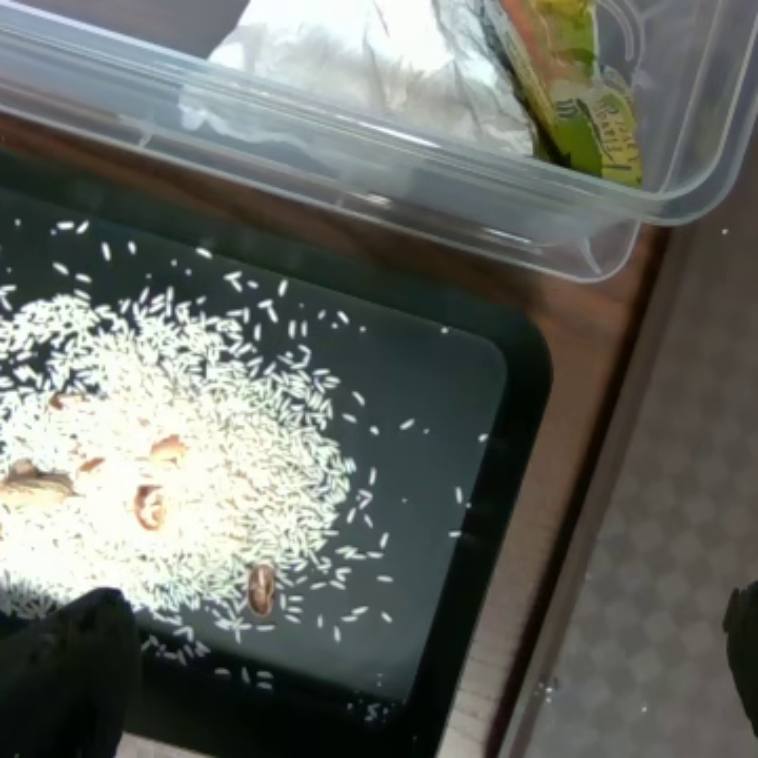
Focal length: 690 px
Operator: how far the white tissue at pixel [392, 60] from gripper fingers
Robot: 23.0cm.
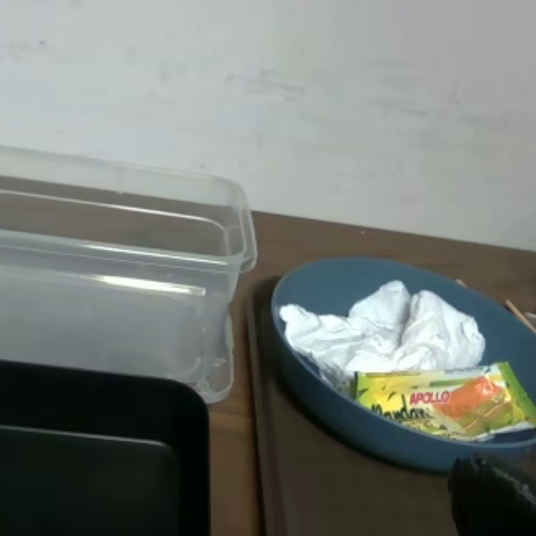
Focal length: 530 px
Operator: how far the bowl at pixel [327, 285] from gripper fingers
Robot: 35.3cm.
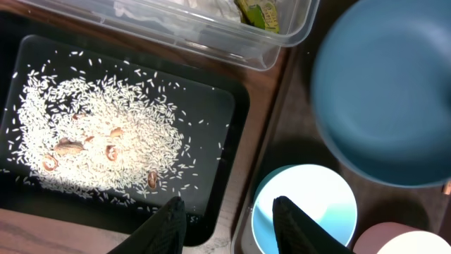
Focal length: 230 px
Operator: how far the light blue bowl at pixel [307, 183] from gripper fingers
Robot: 22.3cm.
